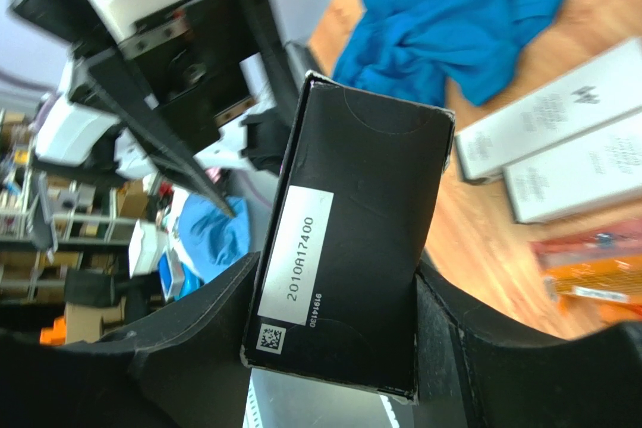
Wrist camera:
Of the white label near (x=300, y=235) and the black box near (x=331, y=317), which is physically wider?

black box

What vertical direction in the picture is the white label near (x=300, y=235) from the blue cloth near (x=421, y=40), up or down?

down

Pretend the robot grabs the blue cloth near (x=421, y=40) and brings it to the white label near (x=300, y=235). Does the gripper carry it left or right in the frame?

left

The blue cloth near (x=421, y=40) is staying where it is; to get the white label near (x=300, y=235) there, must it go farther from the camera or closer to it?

farther

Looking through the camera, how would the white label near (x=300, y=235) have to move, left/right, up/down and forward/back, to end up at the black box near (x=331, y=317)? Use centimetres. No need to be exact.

1 right / 2 down / 1 back

